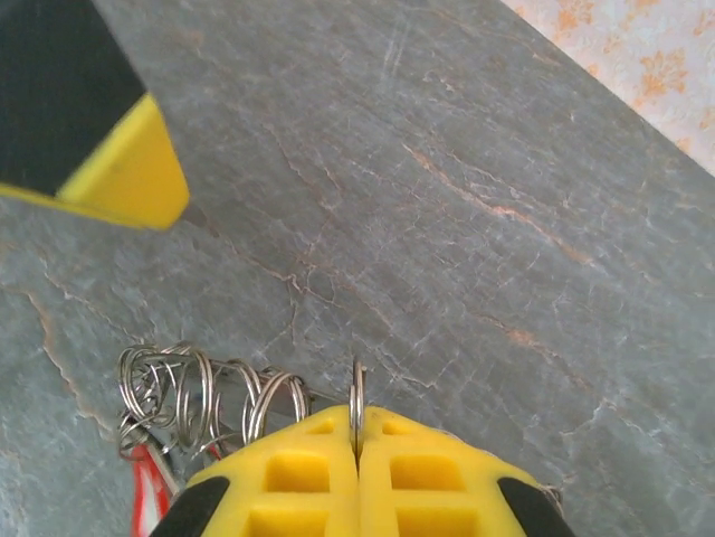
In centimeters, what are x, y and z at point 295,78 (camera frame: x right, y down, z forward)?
(-6.0, -16.8, 39.3)

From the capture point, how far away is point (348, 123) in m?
0.373

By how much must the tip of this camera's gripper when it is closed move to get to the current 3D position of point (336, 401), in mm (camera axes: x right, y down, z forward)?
(-14, 39, 146)

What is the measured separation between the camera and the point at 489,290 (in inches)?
11.86

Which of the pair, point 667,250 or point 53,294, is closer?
point 53,294

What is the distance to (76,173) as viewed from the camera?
10.4cm

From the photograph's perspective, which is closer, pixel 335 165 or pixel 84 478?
pixel 84 478

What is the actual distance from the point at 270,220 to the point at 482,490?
25.5cm

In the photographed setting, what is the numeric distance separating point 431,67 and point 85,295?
38.5 centimetres

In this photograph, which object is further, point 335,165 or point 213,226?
point 335,165

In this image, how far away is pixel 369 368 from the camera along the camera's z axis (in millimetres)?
249

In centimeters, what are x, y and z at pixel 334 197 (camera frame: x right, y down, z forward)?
(-2.0, -4.9, 32.0)

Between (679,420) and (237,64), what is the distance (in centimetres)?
43.3

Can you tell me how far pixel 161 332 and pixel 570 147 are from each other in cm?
39.7

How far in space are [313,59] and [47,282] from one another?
30.1cm

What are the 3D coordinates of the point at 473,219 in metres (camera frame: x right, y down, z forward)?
(0.086, -0.035, 0.338)

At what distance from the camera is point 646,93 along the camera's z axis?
19.70 inches

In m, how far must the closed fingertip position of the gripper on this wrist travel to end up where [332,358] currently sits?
0.157

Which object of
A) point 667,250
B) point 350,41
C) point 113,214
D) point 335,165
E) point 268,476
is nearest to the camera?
point 268,476

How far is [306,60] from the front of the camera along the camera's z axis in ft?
1.358

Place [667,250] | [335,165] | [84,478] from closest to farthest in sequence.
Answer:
[84,478], [335,165], [667,250]

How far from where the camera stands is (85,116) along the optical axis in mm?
104

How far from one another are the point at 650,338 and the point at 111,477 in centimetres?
34.0

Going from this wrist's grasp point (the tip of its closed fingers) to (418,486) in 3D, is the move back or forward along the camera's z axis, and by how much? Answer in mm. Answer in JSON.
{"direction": "back", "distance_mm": 21}

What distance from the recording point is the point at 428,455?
71 millimetres

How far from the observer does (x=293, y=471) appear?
0.236ft

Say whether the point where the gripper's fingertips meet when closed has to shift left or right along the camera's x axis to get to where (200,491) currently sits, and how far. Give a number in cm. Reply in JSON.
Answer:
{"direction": "left", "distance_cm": 2.3}
